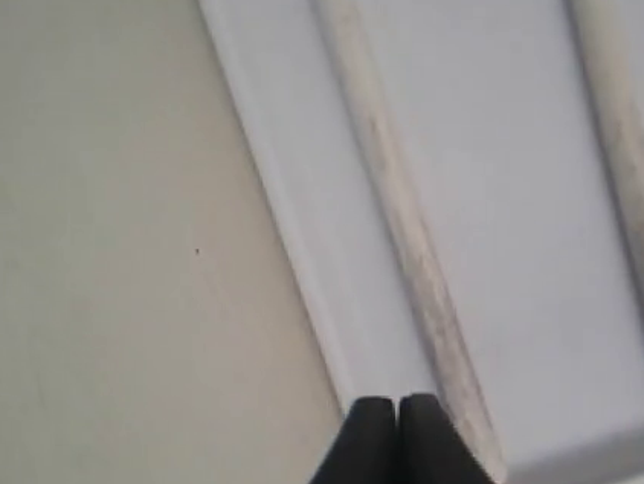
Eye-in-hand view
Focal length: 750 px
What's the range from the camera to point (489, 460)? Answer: Point (489, 460) sits 0.284 metres from the camera.
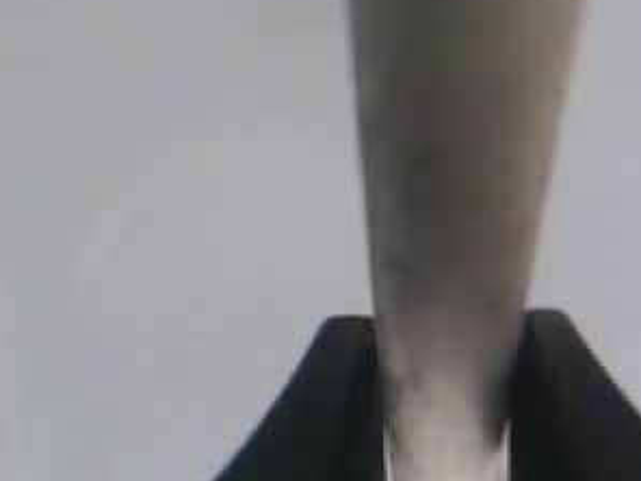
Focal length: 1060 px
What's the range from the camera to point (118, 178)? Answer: Point (118, 178) sits 0.197 metres from the camera.
